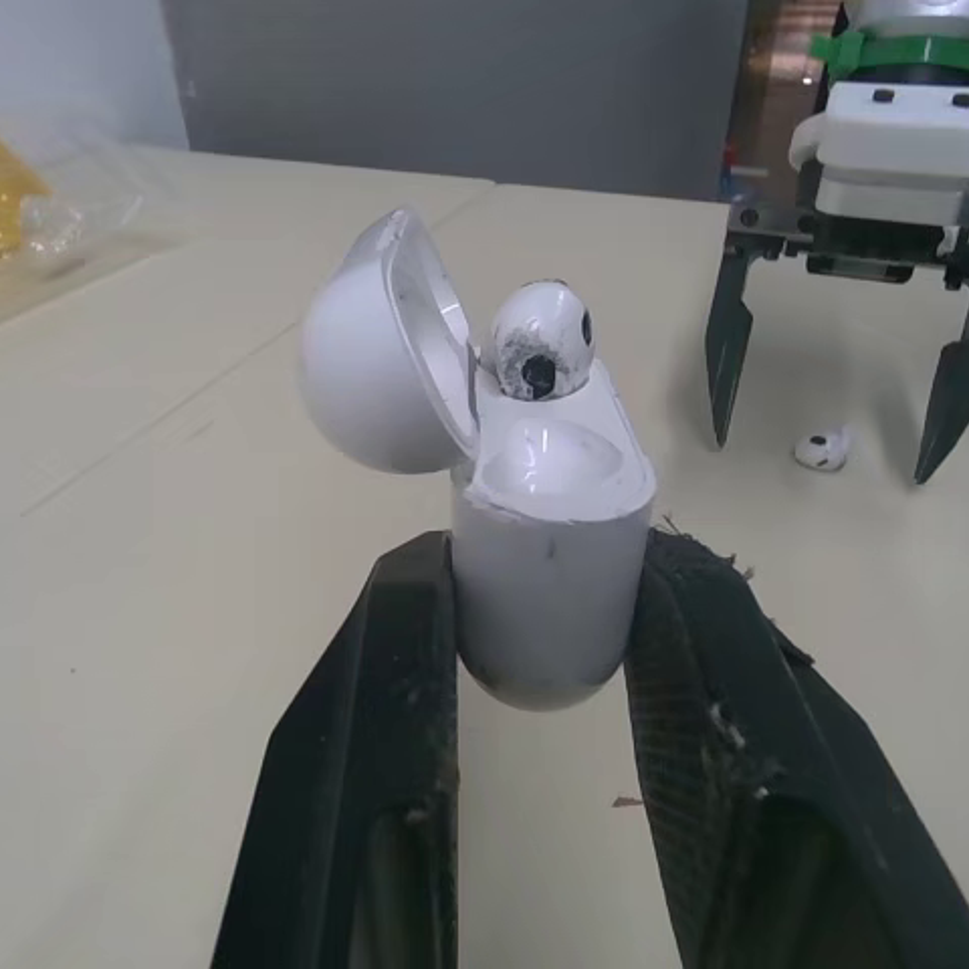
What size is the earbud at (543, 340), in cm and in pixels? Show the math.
True span ≈ 1.3 cm
Endpoints: (543, 281), (543, 398)
Span in pixels = 398 - 281 = 117 px
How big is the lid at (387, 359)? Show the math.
True span ≈ 2.5 cm
Endpoints: (383, 219), (391, 471)
Span in pixels = √((391 - 383)² + (471 - 219)²) = 252 px
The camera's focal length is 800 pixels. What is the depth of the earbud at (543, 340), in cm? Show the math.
Distance = focal length × true span / span in pixels = 800 × 1.3 / 117 = 8.9 cm
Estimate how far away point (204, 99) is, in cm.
77.8
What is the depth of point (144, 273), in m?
0.46
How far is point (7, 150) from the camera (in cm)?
45.7
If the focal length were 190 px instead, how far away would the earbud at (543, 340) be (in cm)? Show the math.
Distance = focal length × true span / span in pixels = 190 × 1.3 / 117 = 2.1 cm
